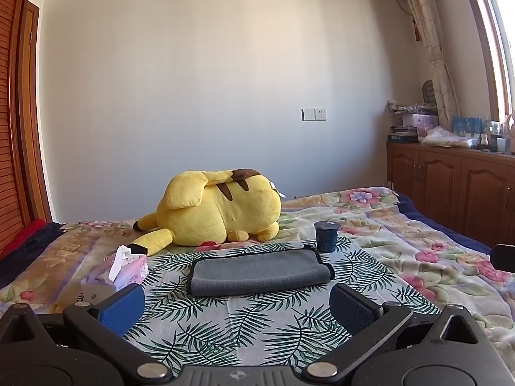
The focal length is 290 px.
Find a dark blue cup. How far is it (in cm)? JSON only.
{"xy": [326, 236], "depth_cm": 67.1}
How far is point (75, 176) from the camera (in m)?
1.72
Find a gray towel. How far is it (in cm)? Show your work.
Pixel: (260, 271)
Opposite edges: (188, 281), (326, 265)
Span in pixels = sqrt((326 - 188)^2 + (281 - 265)^2) = 139 px
Actual span ≈ 27.0 cm
Distance from the camera = focal length * actual span / span in pixels = 290 * 27.0 / 139 = 56.3 cm
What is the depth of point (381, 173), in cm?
190.4
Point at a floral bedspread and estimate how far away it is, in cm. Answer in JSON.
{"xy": [430, 261], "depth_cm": 59.5}
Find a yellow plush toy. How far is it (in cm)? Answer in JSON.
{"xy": [215, 207], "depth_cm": 83.2}
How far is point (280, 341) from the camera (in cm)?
38.6
